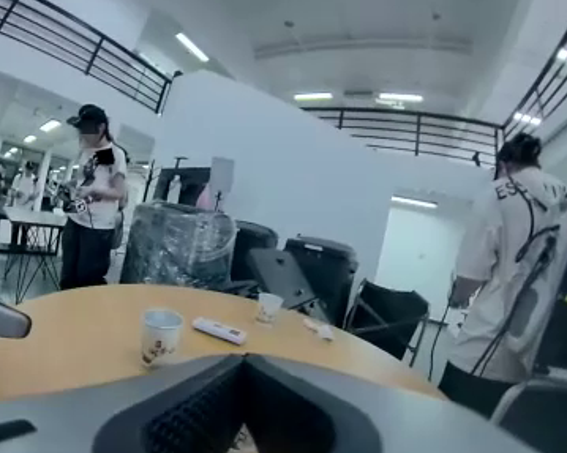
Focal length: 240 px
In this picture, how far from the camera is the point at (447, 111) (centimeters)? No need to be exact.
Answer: Around 573 centimeters.
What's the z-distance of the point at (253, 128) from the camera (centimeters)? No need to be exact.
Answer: Around 303 centimeters.
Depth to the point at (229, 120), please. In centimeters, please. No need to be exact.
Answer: Around 319 centimeters.
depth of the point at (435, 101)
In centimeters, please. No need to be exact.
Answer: Around 570 centimeters.
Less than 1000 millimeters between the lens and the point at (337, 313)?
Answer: No.
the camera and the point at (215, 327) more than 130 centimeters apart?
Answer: No.
